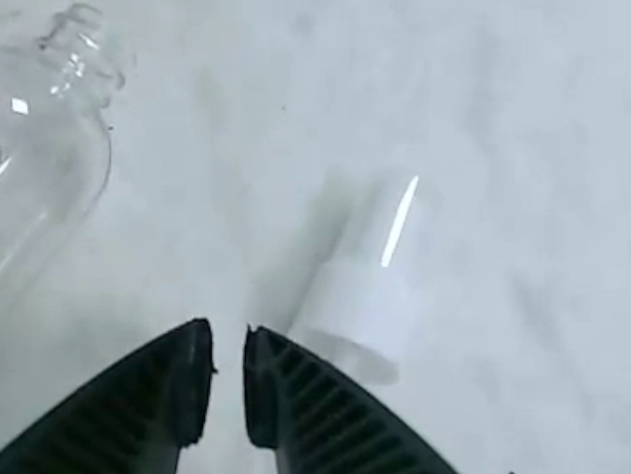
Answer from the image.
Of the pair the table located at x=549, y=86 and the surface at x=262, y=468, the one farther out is the table located at x=549, y=86.
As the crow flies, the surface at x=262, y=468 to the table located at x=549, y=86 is 12.2 centimeters.
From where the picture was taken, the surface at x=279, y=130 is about 19.1 centimeters away.
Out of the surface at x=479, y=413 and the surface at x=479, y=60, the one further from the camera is the surface at x=479, y=60.
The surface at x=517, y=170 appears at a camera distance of 19.7 centimeters.
